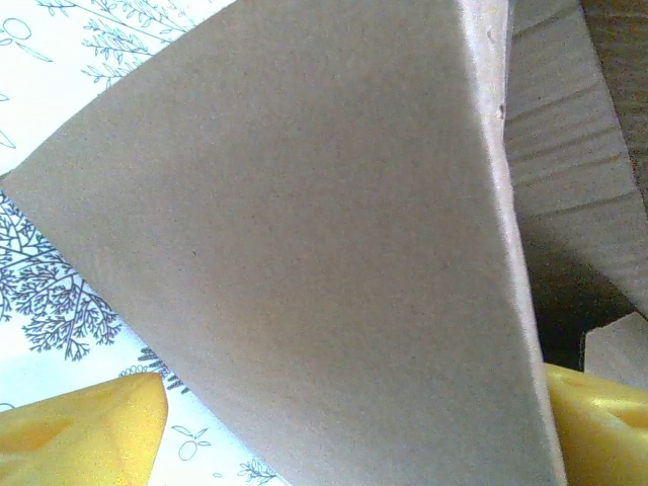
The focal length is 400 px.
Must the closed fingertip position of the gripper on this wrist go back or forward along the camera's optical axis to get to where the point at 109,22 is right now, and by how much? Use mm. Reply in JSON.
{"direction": "forward", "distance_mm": 84}

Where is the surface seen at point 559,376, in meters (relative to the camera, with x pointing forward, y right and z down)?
(0.081, 0.048, 0.028)

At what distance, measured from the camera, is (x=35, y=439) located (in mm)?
73

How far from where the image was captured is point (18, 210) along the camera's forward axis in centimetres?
14.0

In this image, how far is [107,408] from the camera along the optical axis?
0.07 meters

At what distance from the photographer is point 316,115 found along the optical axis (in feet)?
0.17

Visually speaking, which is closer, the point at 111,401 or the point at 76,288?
the point at 111,401

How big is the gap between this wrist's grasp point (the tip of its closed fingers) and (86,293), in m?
0.12

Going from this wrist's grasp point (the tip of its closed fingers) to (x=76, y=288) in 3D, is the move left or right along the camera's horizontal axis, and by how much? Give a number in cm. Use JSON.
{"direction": "left", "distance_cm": 9.9}

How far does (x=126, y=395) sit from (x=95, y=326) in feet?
0.30

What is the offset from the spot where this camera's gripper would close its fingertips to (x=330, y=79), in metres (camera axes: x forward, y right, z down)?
(-0.043, -0.001, -0.055)

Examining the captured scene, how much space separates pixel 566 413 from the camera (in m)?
0.07

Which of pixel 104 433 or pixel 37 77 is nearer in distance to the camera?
pixel 104 433

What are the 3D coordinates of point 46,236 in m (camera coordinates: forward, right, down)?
(0.140, -0.101, -0.003)

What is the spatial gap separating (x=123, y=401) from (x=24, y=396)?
8.7cm

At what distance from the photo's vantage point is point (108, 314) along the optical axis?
0.522ft

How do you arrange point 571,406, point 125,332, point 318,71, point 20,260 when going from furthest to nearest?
point 125,332 > point 20,260 > point 571,406 > point 318,71

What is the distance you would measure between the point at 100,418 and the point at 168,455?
117 millimetres

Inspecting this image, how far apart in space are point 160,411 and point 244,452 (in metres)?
0.12

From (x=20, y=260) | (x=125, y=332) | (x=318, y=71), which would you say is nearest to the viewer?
(x=318, y=71)

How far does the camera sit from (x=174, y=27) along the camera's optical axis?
0.20m

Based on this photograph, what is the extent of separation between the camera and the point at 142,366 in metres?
0.17

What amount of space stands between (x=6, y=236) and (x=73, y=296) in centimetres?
3.0

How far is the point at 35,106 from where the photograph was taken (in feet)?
0.49

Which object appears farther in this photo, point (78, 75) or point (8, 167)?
point (78, 75)

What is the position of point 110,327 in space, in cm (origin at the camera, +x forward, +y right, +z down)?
(15.9, -8.8, 3.4)

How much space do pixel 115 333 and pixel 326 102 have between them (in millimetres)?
149
